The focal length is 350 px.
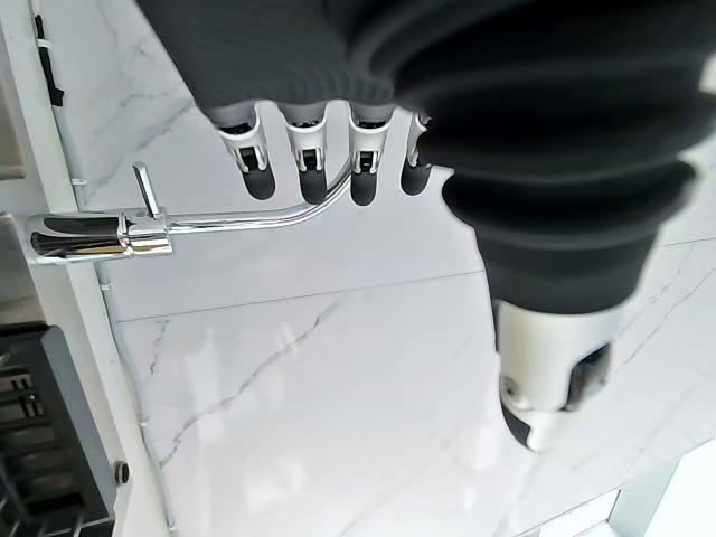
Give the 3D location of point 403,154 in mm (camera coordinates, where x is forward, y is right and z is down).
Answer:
(493, 57, -186)

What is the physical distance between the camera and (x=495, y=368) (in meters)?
0.717

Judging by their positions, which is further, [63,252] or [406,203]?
[406,203]

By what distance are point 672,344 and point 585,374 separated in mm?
1180

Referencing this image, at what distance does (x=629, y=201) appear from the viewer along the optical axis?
0.061 m

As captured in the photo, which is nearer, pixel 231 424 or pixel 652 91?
pixel 652 91

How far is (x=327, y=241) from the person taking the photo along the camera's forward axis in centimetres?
49.4

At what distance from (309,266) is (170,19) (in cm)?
43.6

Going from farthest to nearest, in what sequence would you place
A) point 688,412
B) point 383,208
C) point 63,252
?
point 688,412 > point 383,208 > point 63,252

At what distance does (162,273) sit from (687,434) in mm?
1706

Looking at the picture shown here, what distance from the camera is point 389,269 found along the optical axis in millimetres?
546

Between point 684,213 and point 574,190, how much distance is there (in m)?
0.976

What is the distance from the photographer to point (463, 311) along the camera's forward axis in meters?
0.633

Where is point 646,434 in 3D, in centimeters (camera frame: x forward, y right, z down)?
(108.5, 89.2, 47.0)

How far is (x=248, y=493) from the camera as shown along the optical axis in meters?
0.589

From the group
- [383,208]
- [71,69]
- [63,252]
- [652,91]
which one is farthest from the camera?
[383,208]

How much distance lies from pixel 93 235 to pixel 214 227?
0.105 m

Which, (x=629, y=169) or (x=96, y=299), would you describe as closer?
(x=629, y=169)

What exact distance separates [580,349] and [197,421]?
547mm

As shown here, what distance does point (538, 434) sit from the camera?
121mm

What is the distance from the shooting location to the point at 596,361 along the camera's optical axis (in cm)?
9.6

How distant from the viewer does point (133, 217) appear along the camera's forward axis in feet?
0.935

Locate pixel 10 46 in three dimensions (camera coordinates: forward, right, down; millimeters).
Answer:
(264, -274, -186)
